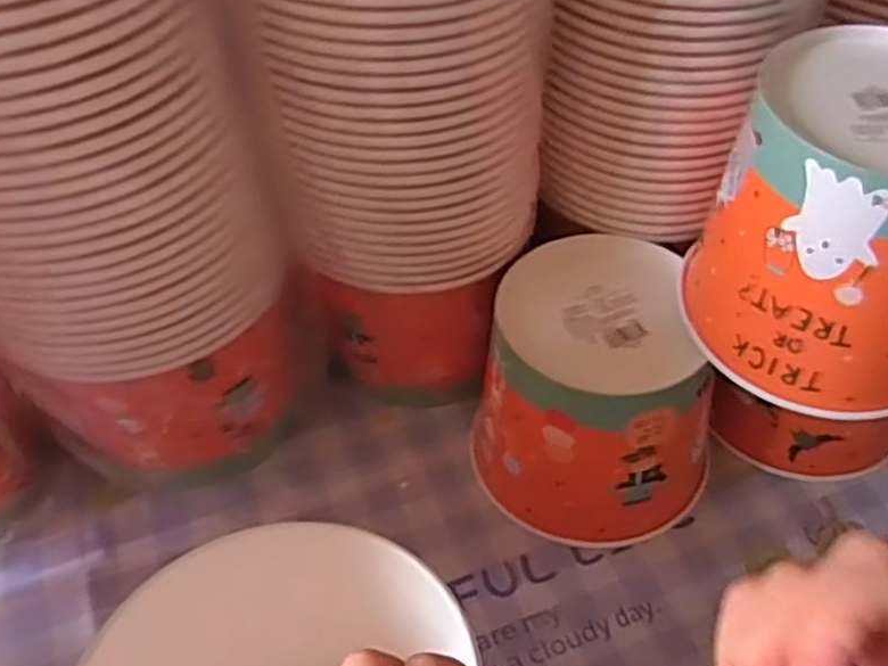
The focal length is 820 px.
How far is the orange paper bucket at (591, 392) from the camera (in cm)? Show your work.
Endpoints: (591, 233), (593, 550)
Real span ≈ 19.7 cm
Span in pixels = √((593 − 591)² + (550 − 233)²) = 317 px
Distance = focal length × real span / span in pixels = 820 × 19.7 / 317 = 51.0 cm
